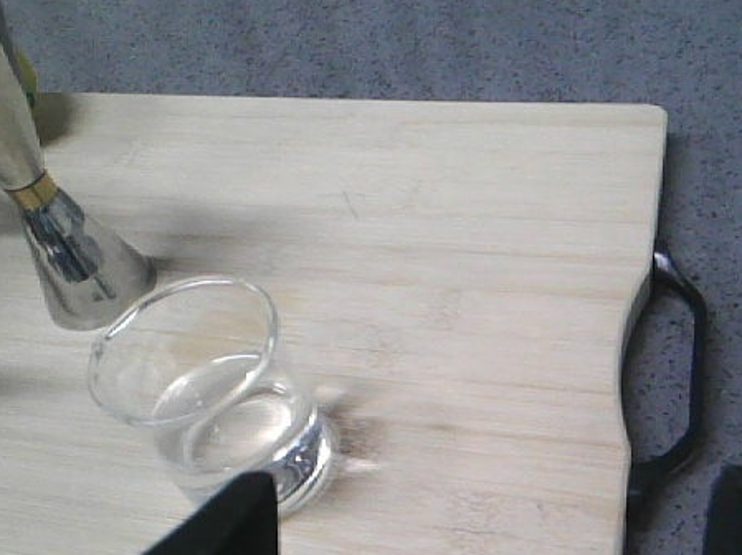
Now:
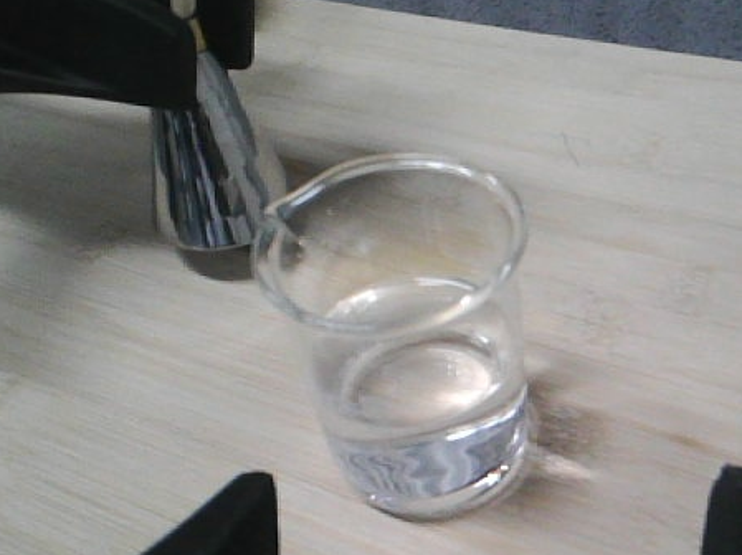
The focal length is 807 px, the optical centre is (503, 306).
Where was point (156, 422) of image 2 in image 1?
[51, 498]
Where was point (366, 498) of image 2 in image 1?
hidden
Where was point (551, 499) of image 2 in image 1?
[351, 491]
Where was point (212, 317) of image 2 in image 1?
[79, 406]
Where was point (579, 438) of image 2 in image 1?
[369, 442]
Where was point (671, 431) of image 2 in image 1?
[433, 422]
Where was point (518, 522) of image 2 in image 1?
[329, 512]
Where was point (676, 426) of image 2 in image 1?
[436, 418]
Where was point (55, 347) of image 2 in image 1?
out of view
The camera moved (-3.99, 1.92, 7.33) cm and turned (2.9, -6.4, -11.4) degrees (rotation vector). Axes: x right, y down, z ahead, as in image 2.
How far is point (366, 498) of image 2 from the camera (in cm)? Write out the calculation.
Match in image 1: hidden, so can't triangulate
Estimated depth ~ 17.4 cm
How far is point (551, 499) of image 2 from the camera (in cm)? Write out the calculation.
Match in image 1: (351, 491)
Lens distortion: small
Corrected for the turn = (351, 491) rotated by (-2.9, 6.4, 11.4) degrees = (404, 506)
Parallax in x = 404 - 551 = -147 px
Pixels from centre = 404 - 503 = -99 px
Depth = (focal length * move right - pixels from centre * move ahead) / parallax = (807 * (-3.99) - (-99) * 7.33) / (-147) = (-3219.93 - (-725.67)) / (-147) = -2494.26 / (-147) = 17.0 cm
